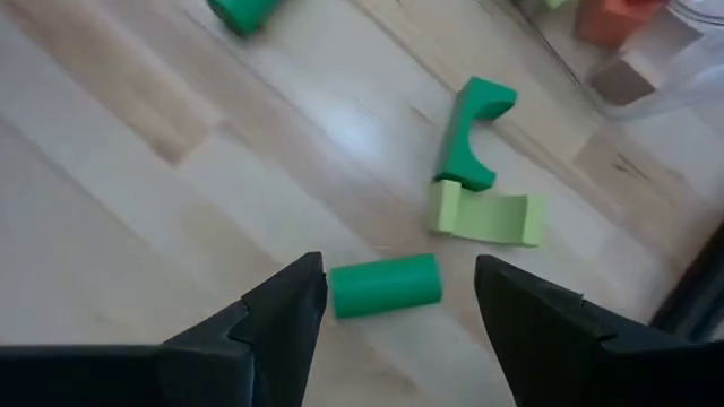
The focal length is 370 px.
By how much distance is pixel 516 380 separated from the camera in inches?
3.32

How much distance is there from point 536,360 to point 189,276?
206 mm

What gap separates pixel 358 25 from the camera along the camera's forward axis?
0.798ft

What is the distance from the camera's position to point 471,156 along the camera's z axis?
21.0 centimetres

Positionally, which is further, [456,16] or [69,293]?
[456,16]

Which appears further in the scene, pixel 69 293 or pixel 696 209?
pixel 696 209

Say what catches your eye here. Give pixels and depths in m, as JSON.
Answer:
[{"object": "dark green arch", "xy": [460, 138], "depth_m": 0.211}, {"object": "green wooden cylinder", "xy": [385, 286], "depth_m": 0.201}]

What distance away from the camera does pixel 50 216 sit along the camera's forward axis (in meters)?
0.22

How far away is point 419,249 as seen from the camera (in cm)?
23.2

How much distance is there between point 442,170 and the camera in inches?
8.30

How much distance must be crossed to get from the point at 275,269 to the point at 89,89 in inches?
6.41

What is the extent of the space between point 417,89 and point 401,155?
1.80 inches

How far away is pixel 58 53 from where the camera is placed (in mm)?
228

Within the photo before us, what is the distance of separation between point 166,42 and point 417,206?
0.633ft

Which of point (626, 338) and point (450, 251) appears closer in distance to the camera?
point (626, 338)

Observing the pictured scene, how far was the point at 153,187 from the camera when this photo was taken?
0.737 feet

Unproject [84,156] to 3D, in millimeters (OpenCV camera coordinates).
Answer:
(-177, -31, 224)

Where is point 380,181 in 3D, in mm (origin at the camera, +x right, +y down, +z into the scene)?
(6, -16, 234)
